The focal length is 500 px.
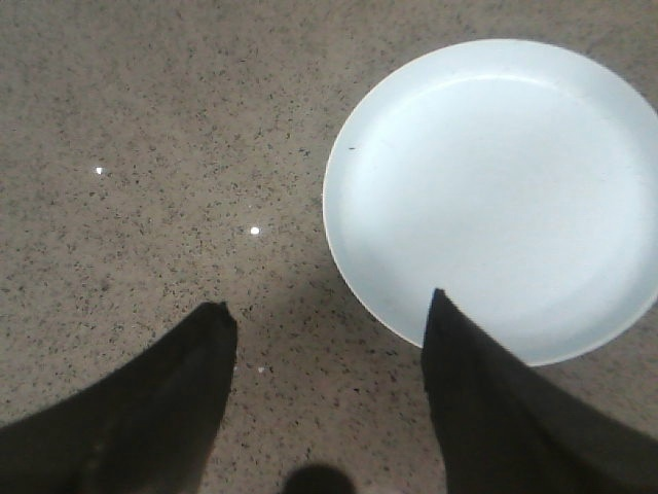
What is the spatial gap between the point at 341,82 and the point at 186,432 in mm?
268

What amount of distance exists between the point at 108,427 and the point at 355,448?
0.701 ft

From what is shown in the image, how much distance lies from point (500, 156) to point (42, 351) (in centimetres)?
29.2

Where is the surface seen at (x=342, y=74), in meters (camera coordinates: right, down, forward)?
(0.008, -0.097, 0.328)

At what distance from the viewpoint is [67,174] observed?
13.34 inches

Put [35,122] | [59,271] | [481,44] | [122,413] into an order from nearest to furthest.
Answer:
1. [122,413]
2. [481,44]
3. [59,271]
4. [35,122]

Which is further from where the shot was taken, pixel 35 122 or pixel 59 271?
pixel 35 122

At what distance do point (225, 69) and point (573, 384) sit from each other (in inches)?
11.08

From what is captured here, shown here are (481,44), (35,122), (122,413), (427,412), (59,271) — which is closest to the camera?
(122,413)

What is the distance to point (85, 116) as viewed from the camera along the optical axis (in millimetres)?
351

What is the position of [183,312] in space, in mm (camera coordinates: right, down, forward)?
(-86, 52, 296)

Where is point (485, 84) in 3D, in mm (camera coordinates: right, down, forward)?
(93, -83, 302)

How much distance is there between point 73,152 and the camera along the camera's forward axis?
1.127 feet

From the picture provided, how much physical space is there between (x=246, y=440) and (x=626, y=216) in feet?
0.765

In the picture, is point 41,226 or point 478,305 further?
point 41,226

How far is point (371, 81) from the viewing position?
1.058 feet

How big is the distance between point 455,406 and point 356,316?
0.588 ft

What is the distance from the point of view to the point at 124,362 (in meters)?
0.293

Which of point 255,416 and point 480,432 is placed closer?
point 480,432

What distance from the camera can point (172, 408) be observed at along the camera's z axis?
0.086 m

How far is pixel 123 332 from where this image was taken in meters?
0.298

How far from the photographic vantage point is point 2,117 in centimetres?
36.3

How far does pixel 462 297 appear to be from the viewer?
26.9 cm
